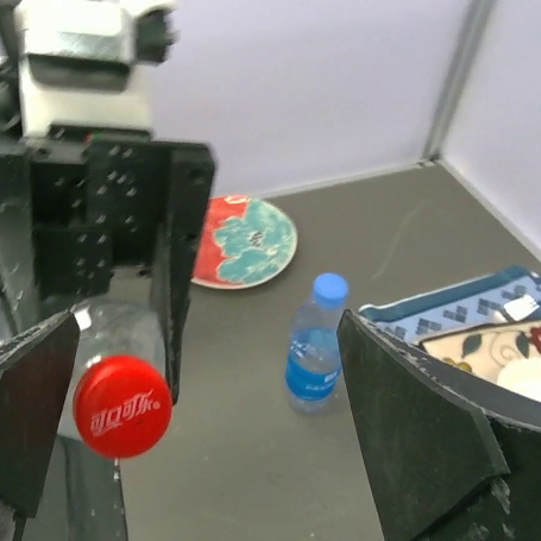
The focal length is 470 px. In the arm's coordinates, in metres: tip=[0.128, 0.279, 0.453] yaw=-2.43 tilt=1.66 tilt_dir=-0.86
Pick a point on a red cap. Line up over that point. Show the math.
Red cap: pixel (123, 398)
Where the gripper would land: below the image
Gap right in the image ≈ -0.025 m
Gap up in the image ≈ -0.022 m, after correcting for the viewing angle (in raw pixels, the point is above the landing spot)
Image right, in the arm's axes = (cos(yaw), sin(yaw)) = (cos(-2.43), sin(-2.43)) = (-0.757, -0.653)
Image up, in the arm's axes = (-sin(yaw), cos(yaw)) = (0.653, -0.757)
Move = gap right · image right + gap up · image up = -0.025 · (-0.757, -0.653) + (-0.022) · (0.653, -0.757) = (0.005, 0.033) m
Goal = tip + move = (0.128, 0.279) + (0.005, 0.033) = (0.133, 0.312) m
Distance to move = √(0.005² + 0.033²) = 0.033 m
Lined up to begin with (within 0.02 m)? 0.033 ≥ 0.02, so no
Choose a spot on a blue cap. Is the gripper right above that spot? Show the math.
Blue cap: pixel (329, 285)
Where the gripper would land: below the image
Gap right in the image ≈ 0.110 m
Gap up in the image ≈ 0.206 m
Image right, in the arm's axes = (cos(yaw), sin(yaw)) = (cos(-2.43), sin(-2.43)) = (-0.757, -0.653)
Image up, in the arm's axes = (-sin(yaw), cos(yaw)) = (0.653, -0.757)
Move = gap right · image right + gap up · image up = 0.110 · (-0.757, -0.653) + 0.206 · (0.653, -0.757) = (0.051, -0.228) m
Goal = tip + move = (0.128, 0.279) + (0.051, -0.228) = (0.179, 0.051) m
Distance to move = √(0.051² + (-0.228)²) = 0.234 m
Lined up (within 0.02 m)? 0.234 ≥ 0.02, so no
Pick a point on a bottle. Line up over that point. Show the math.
Bottle: pixel (313, 365)
Where the gripper would land: below the image
Gap right in the image ≈ 0.106 m
Gap up in the image ≈ 0.184 m
Image right, in the arm's axes = (cos(yaw), sin(yaw)) = (cos(-2.43), sin(-2.43)) = (-0.757, -0.653)
Image up, in the arm's axes = (-sin(yaw), cos(yaw)) = (0.653, -0.757)
Move = gap right · image right + gap up · image up = 0.106 · (-0.757, -0.653) + 0.184 · (0.653, -0.757) = (0.040, -0.209) m
Goal = tip + move = (0.128, 0.279) + (0.040, -0.209) = (0.168, 0.070) m
Distance to move = √(0.040² + (-0.209)²) = 0.213 m
Lined up to begin with (within 0.02 m)? 0.213 ≥ 0.02, so no
